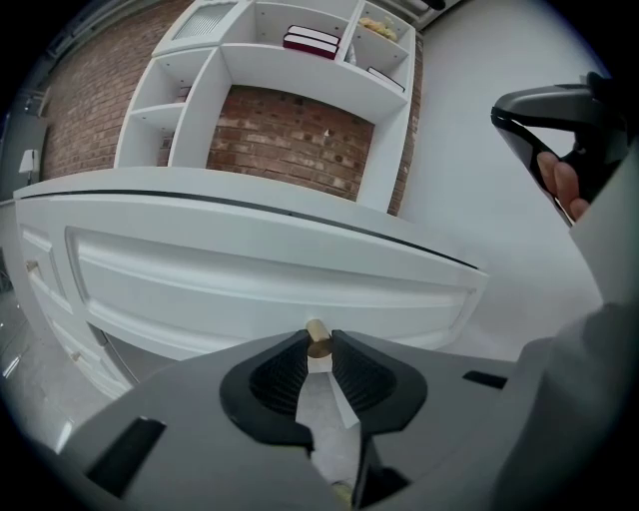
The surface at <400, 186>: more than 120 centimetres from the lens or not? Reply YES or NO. NO.
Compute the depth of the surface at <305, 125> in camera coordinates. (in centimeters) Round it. 59 centimetres.
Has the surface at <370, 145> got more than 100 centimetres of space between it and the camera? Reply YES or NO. NO.
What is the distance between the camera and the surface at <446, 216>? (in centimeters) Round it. 56 centimetres.
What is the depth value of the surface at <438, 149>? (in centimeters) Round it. 58 centimetres.
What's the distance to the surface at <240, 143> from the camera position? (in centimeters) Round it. 55 centimetres.
